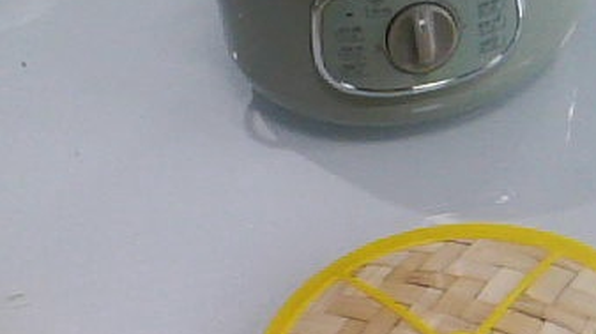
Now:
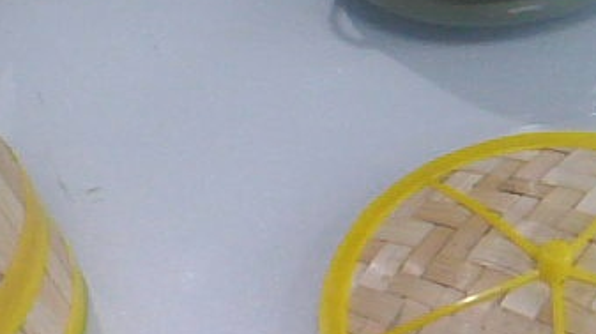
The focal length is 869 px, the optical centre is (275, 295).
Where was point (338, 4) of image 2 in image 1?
[252, 109]
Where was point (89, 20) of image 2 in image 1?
[11, 129]
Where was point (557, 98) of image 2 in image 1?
[460, 190]
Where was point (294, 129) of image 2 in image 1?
[213, 229]
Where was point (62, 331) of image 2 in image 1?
out of view
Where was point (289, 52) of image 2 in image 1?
[206, 154]
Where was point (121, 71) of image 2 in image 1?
[43, 178]
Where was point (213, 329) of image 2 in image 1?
out of view
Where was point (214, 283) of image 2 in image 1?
out of view
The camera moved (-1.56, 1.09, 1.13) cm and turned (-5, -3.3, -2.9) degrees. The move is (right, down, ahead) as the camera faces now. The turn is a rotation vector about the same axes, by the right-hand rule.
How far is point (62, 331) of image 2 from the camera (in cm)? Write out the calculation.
In image 1: out of view, so can't triangulate
Depth ≈ 44.3 cm
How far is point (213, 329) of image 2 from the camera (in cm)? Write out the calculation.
In image 1: out of view, so can't triangulate
Depth ≈ 45.5 cm
